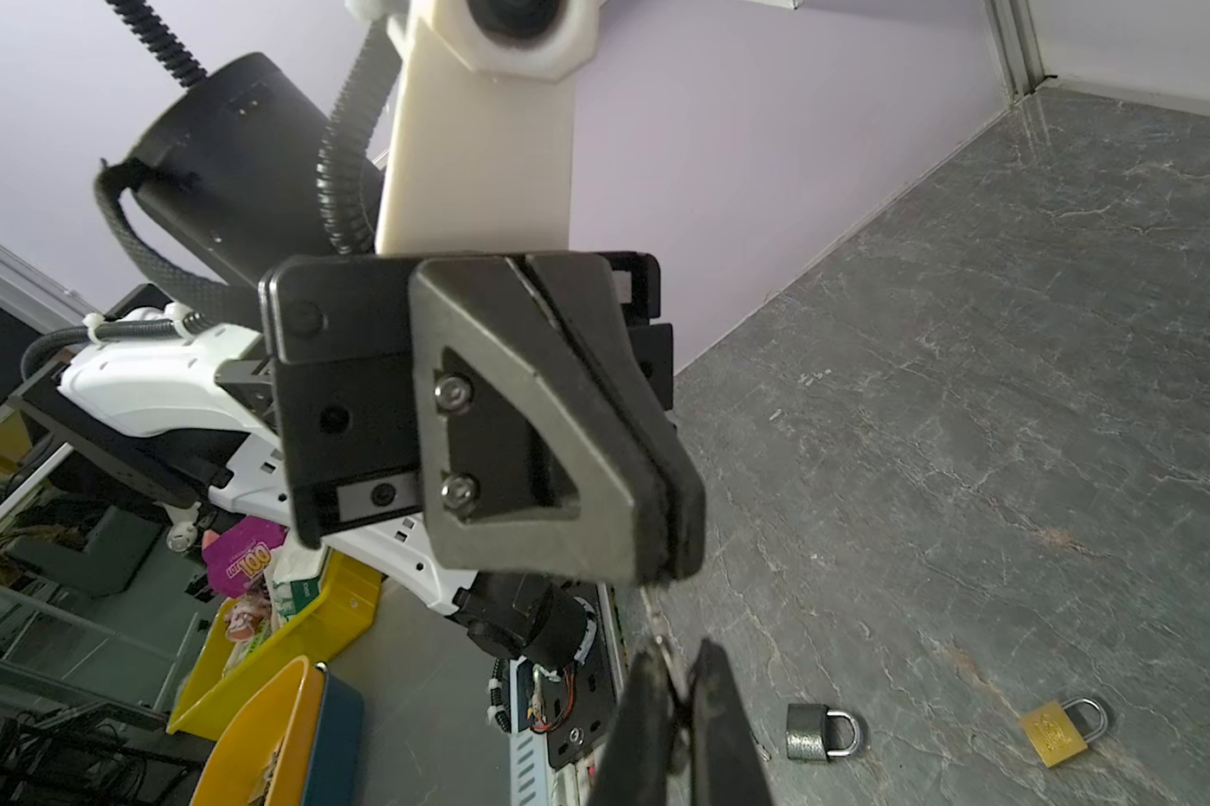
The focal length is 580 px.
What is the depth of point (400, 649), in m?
0.724
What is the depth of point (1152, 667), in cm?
32.5
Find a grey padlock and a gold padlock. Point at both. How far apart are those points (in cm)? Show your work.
Grey padlock: at (805, 716), depth ≈ 40.2 cm
Gold padlock: at (1058, 741), depth ≈ 32.1 cm
Difference across the image ≈ 12.6 cm
Depth difference = 40.2 - 32.1 = 8.1 cm
Total distance = sqrt(difference across the image^2 + depth difference^2) = sqrt(12.6^2 + 8.1^2) = 15.0 cm
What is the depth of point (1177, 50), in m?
0.560
